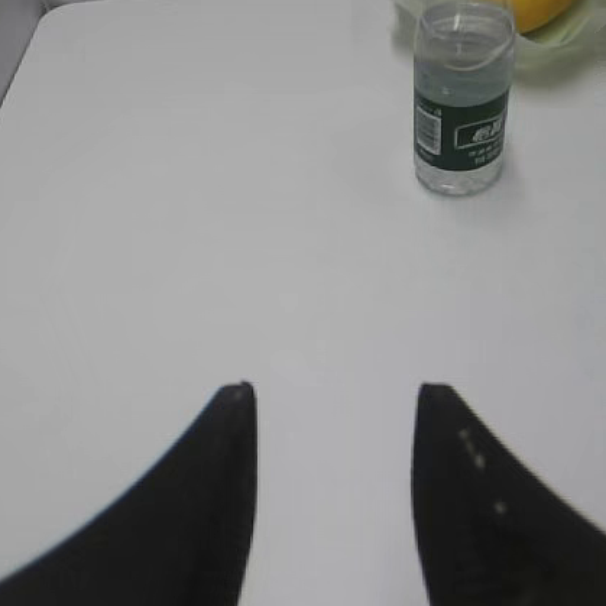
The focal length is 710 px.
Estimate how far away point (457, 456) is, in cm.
9.2
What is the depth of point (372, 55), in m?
0.59
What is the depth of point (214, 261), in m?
0.46
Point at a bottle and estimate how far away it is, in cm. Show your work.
Position in the image: (466, 31)
Edge pixels: (414, 59), (512, 59)
Span in the image = 512 − 414 = 98 px
Actual span ≈ 5.5 cm
Distance from the camera = focal length × actual span ÷ span in the image = 710 × 5.5 ÷ 98 = 39.8 cm
